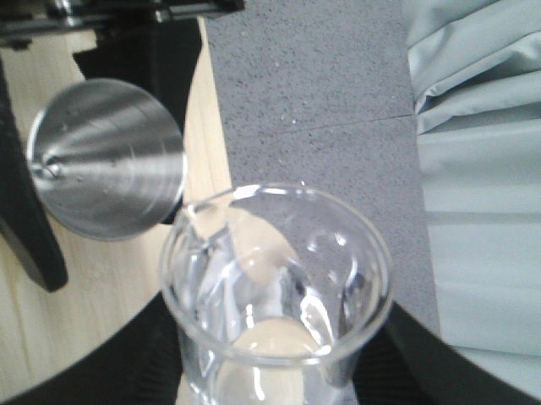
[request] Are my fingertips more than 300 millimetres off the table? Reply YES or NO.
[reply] NO
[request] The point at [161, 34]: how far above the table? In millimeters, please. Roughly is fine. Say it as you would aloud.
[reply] one hundred thirty-three millimetres
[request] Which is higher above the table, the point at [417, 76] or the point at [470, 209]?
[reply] the point at [470, 209]
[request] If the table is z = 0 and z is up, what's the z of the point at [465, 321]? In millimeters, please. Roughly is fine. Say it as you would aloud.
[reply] thirty-three millimetres
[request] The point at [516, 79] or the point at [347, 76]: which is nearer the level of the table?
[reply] the point at [347, 76]
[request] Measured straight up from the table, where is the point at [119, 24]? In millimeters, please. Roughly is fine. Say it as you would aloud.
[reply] one hundred seventeen millimetres
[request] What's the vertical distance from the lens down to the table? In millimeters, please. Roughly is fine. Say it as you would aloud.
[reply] two hundred thirty-nine millimetres
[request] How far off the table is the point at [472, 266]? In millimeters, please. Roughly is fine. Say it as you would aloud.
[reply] forty-six millimetres
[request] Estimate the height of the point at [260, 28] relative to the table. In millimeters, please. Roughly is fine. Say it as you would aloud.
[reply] zero millimetres
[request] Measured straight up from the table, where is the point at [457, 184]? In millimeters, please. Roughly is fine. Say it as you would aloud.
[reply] forty-one millimetres
